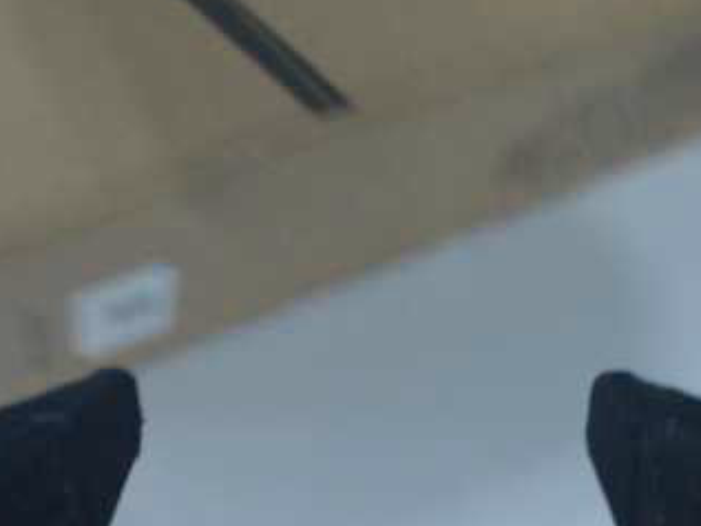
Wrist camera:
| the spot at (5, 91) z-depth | 11.1 inches |
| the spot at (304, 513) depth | 14.8 inches |
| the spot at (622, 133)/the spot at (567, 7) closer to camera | the spot at (567, 7) |
